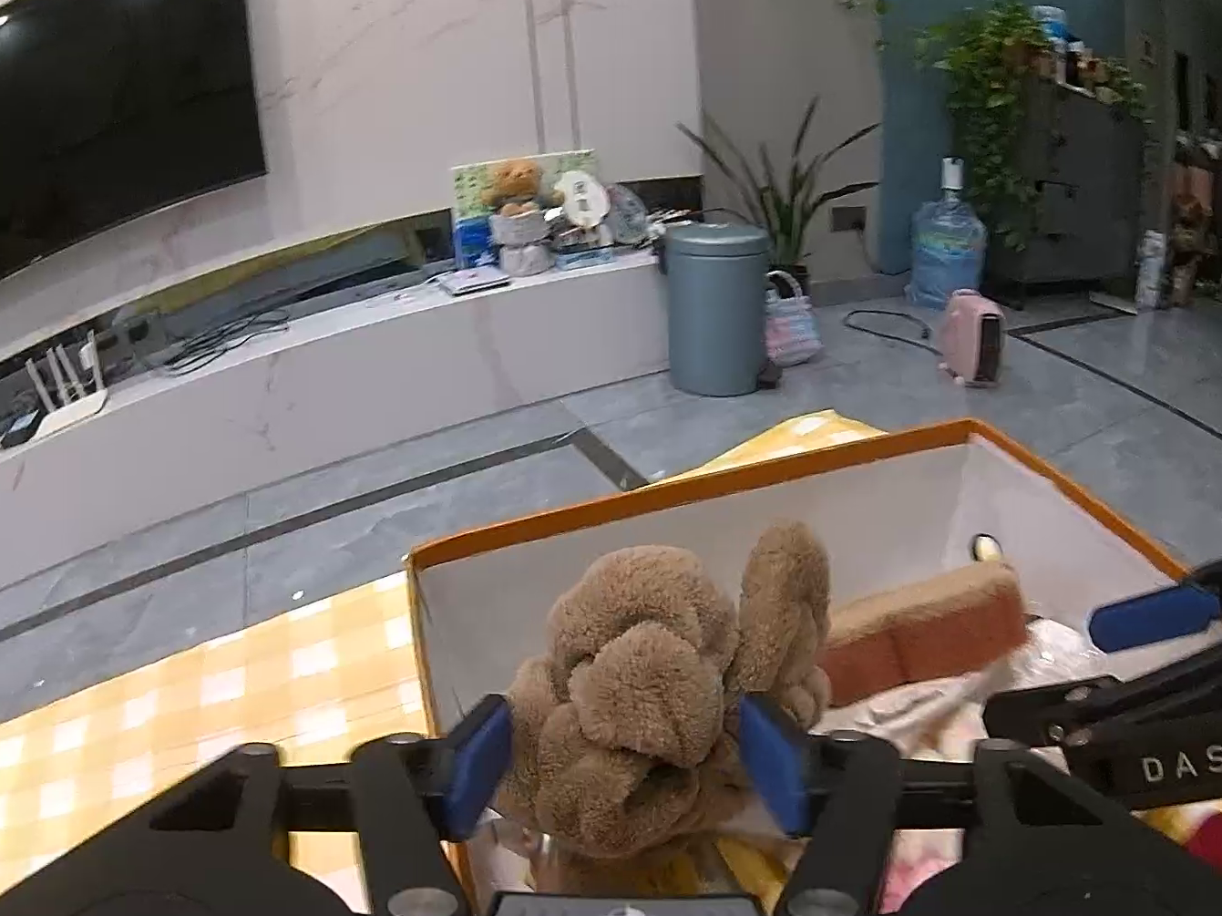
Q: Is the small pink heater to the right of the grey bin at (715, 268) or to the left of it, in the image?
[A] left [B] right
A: B
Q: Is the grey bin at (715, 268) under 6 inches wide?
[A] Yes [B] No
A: B
